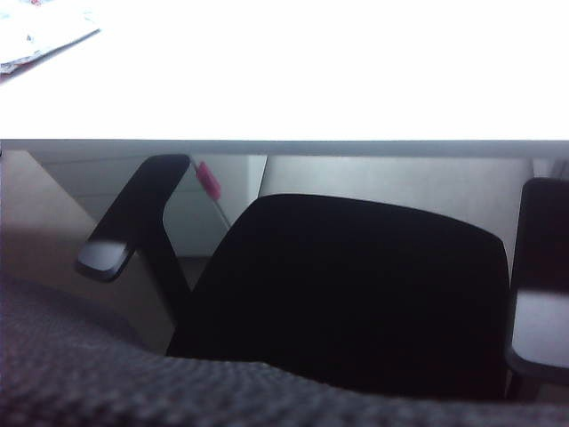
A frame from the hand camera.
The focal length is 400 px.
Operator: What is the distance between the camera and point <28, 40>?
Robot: Roughly 29.3 inches.
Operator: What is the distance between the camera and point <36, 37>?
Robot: Roughly 29.5 inches.
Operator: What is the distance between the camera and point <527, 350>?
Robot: Roughly 14.9 inches.
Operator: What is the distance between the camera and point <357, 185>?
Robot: Roughly 54.8 inches.
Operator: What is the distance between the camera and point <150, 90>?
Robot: Roughly 22.5 inches.
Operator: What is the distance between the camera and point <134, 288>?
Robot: Roughly 53.5 inches.
